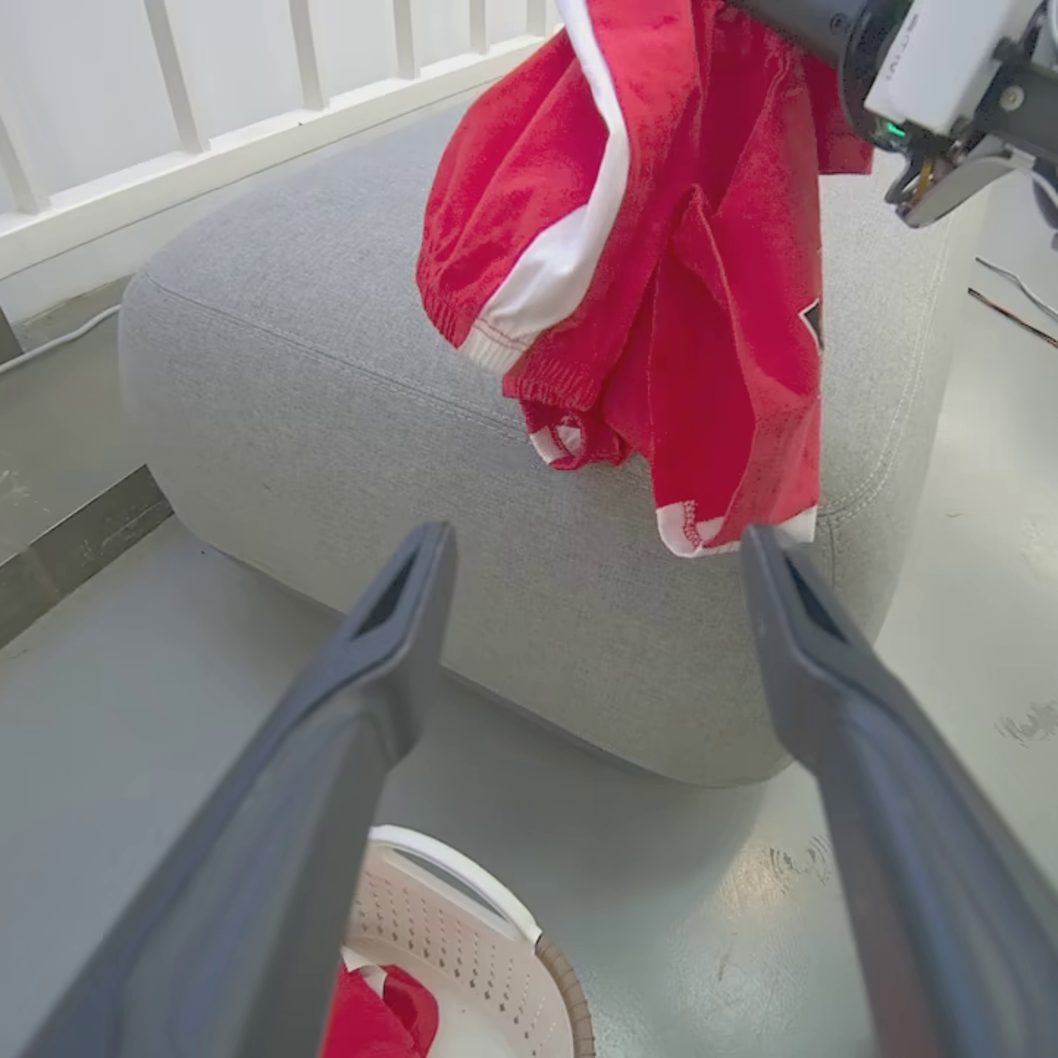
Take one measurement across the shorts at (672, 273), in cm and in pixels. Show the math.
Real size ≈ 14.2 cm
Edge pixels: (422, 235), (821, 297)
Apparent size = √((821 − 422)² + (297 − 235)²) = 404 px
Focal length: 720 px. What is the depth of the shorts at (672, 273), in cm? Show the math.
Depth = focal length × real size ÷ apparent size = 720 × 14.2 ÷ 404 = 25.3 cm
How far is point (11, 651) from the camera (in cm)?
60.6
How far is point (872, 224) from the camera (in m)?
0.55
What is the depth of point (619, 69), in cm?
22.0
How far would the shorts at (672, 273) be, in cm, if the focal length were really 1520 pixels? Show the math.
Depth = focal length × real size ÷ apparent size = 1520 × 14.2 ÷ 404 = 53.4 cm
